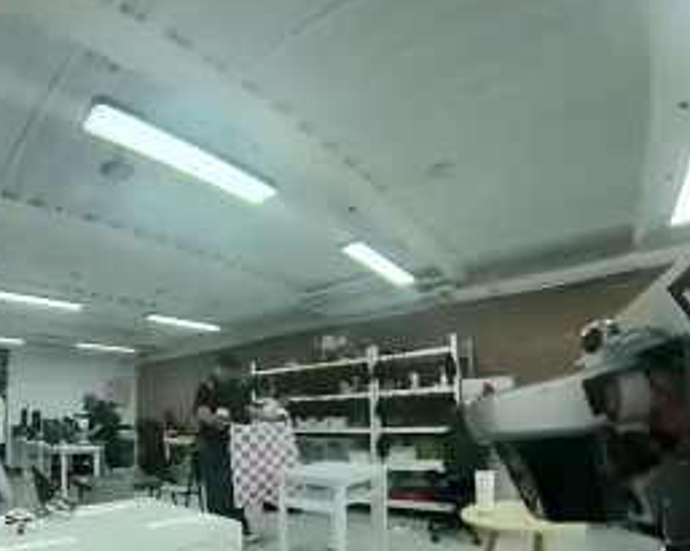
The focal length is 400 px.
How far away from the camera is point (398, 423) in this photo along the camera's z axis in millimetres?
4503

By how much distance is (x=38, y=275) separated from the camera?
3.916 m

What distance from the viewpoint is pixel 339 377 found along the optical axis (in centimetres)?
507.1

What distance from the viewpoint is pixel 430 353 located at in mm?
4544

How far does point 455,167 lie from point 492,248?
1.757 metres

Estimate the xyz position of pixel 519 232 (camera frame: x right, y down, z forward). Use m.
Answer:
(1.778, -0.464, 4.265)

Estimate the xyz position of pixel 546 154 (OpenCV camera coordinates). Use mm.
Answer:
(1481, -898, 3017)

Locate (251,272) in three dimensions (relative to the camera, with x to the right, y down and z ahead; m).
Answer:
(-1.076, -0.049, 4.655)

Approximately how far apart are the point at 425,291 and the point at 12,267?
4.834 metres

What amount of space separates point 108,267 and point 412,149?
3368 mm

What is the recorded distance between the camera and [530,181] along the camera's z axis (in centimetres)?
335.4

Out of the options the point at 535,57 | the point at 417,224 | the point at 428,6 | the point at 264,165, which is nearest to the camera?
the point at 428,6

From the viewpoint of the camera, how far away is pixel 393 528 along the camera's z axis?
3642mm

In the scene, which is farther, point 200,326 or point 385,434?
point 200,326

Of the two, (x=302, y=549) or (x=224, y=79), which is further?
(x=302, y=549)

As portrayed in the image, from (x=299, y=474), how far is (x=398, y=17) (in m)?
2.769

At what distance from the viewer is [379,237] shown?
416.2 cm

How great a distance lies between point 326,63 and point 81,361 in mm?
4659

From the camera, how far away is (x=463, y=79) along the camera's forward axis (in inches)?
89.90

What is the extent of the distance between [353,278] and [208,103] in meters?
3.489

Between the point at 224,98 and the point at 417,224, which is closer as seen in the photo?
the point at 224,98

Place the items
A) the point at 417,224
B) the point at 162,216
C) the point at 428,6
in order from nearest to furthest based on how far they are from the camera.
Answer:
the point at 428,6, the point at 162,216, the point at 417,224

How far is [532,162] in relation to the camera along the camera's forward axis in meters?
3.105
